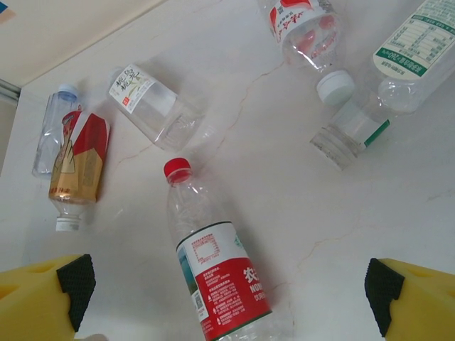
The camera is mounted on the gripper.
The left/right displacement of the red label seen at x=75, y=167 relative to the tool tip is 22.3 centimeters left.
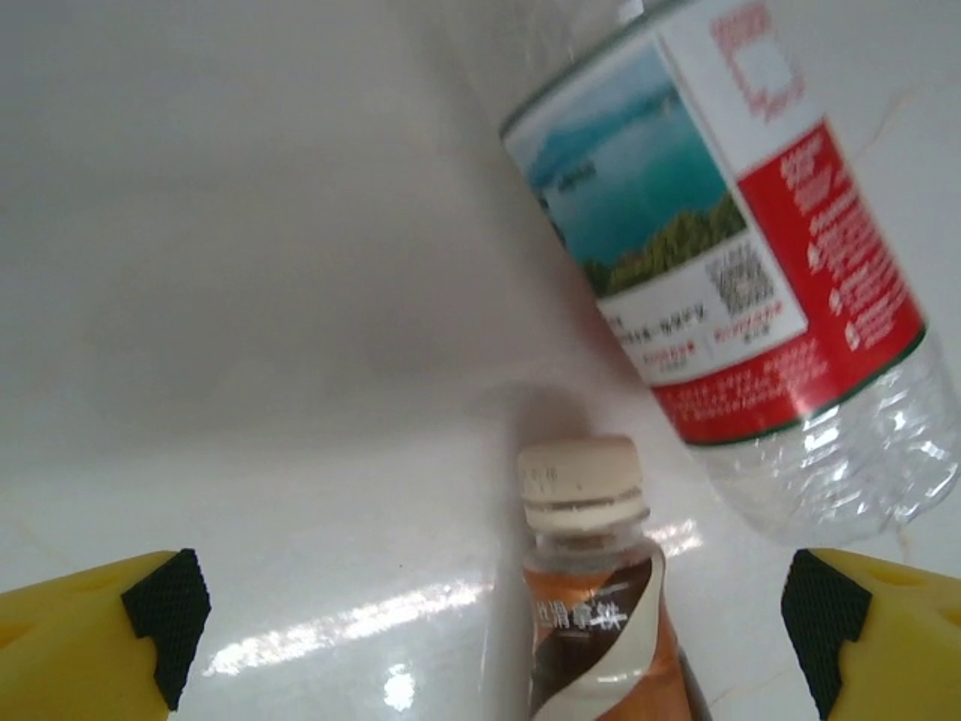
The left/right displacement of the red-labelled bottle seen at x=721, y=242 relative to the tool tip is 4.8 centimeters right.
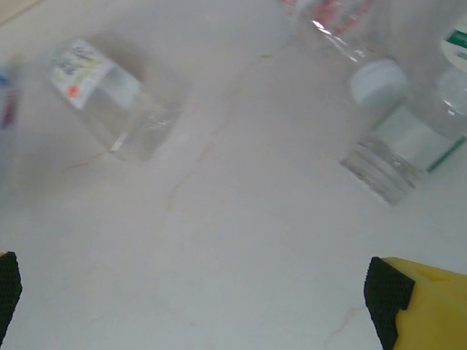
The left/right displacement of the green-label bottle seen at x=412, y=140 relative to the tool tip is 12.4 centimeters right.
